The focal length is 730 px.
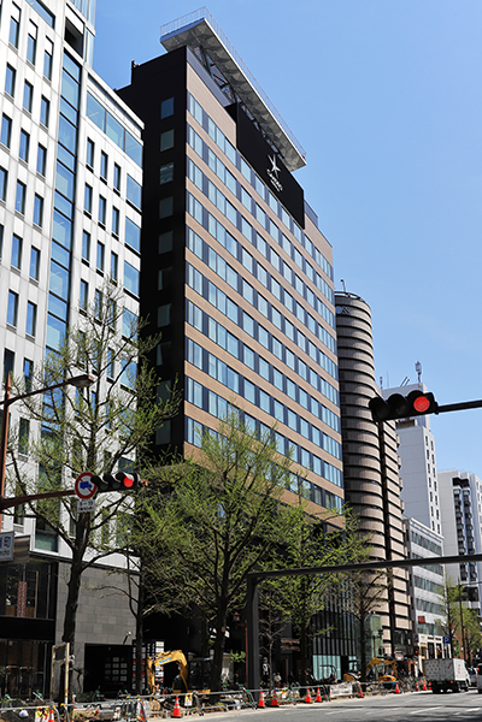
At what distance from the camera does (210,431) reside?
53.4 m

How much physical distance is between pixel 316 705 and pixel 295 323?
4289 centimetres

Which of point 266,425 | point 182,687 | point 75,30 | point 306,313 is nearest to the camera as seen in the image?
point 182,687

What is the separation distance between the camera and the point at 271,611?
58.1 metres

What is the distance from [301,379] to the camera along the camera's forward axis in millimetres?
74562

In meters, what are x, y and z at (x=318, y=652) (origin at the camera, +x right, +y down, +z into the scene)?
(8.10, 30.45, 76.12)

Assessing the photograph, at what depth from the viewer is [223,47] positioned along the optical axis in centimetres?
6806

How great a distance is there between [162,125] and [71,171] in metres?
14.7

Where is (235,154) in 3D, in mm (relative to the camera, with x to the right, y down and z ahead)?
(-488, -18616, 65812)

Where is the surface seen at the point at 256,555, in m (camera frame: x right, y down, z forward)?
(0.90, 11.62, 43.62)

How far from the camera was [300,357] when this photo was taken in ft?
247

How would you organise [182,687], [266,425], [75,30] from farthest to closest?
[266,425], [75,30], [182,687]

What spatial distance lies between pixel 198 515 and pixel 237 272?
1216 inches

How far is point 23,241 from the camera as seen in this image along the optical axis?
4081 cm

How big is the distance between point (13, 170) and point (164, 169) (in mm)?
18541

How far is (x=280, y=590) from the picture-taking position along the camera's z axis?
49.2 meters

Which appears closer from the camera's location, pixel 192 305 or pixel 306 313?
pixel 192 305

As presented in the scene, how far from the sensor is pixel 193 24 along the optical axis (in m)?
67.2

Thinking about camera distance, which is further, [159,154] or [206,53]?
[206,53]

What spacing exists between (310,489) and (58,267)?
3682cm

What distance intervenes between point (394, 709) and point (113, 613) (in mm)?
18959

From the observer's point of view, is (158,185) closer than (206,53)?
Yes

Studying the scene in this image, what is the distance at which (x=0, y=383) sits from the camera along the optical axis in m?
36.7
